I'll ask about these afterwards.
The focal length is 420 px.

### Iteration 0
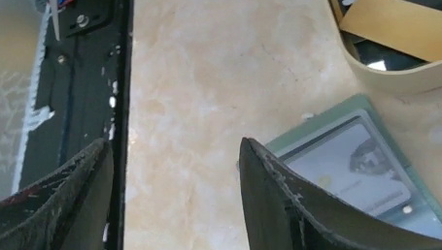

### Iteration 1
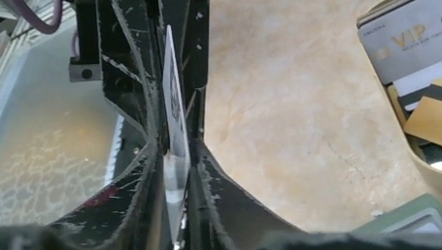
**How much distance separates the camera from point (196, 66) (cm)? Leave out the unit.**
23.5

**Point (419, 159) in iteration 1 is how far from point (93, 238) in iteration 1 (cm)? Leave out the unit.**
28.1

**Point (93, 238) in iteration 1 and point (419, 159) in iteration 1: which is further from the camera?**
point (419, 159) in iteration 1

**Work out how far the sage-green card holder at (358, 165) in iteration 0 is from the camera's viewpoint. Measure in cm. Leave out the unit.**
27.4

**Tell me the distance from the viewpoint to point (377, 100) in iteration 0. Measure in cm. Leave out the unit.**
29.8

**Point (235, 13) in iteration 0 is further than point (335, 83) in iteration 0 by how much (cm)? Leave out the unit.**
6.4

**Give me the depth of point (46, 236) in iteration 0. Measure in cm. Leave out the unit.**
7.3

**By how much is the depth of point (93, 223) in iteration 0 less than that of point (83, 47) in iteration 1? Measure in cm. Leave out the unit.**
11.7

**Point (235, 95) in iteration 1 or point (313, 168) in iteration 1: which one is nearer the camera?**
point (313, 168) in iteration 1

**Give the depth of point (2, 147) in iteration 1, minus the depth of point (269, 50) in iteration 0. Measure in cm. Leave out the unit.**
37.3

